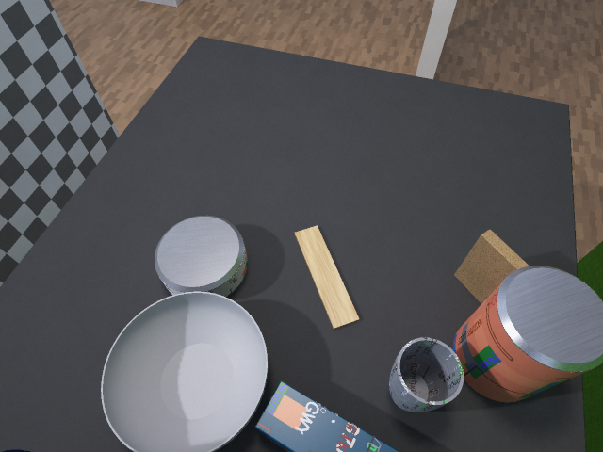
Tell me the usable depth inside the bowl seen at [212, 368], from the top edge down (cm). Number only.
4.1

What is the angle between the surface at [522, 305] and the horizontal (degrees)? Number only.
0

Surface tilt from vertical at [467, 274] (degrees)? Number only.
0

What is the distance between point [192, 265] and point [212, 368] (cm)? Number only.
9.4

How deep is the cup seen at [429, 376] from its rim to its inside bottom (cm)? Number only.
6.6

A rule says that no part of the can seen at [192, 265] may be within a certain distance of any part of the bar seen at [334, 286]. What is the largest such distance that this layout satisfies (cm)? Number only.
5.5

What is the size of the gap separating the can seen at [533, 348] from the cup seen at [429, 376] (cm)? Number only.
2.4

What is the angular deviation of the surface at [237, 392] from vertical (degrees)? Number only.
62

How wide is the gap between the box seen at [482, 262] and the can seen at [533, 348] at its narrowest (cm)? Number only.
0.4

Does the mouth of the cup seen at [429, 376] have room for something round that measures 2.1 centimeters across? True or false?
true

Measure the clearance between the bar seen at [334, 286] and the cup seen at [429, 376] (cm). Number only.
5.5

